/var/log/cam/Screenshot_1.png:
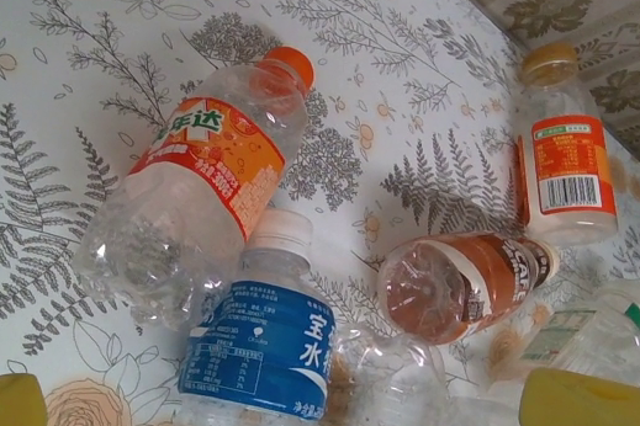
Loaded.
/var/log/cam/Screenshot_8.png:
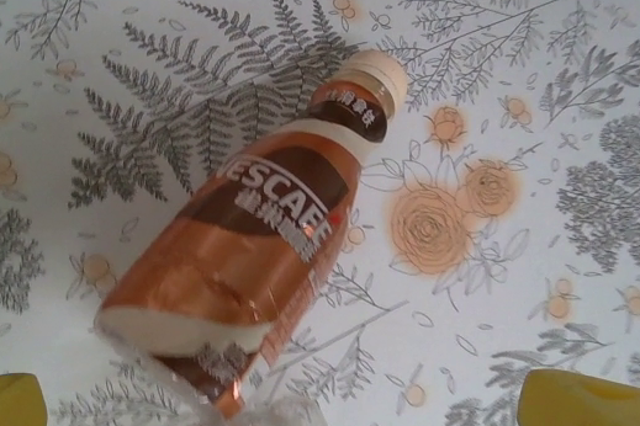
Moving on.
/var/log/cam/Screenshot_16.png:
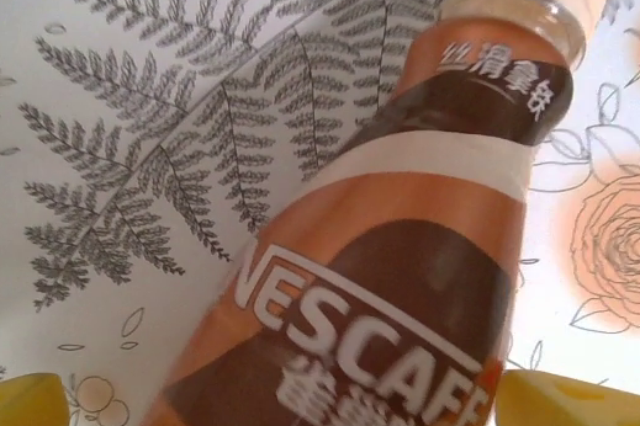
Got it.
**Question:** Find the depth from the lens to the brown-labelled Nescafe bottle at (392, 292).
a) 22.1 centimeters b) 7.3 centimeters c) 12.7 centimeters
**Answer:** b

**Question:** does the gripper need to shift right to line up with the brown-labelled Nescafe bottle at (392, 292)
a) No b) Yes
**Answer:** b

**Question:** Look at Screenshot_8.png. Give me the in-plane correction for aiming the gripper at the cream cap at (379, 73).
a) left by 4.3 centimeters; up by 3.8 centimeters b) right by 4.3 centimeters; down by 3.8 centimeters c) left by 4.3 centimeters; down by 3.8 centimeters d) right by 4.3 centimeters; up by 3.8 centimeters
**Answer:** d

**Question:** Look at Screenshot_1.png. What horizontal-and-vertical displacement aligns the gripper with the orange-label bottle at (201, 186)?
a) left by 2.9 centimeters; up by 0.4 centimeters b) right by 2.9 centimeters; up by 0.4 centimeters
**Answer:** a

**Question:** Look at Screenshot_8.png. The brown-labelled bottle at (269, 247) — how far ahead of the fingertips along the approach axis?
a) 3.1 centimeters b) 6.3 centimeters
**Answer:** b

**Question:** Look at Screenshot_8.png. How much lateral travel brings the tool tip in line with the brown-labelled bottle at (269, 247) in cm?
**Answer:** left by 0.3 centimeters

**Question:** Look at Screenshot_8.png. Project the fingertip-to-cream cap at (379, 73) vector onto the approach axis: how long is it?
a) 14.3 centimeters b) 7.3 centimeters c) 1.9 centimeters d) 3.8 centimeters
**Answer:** a

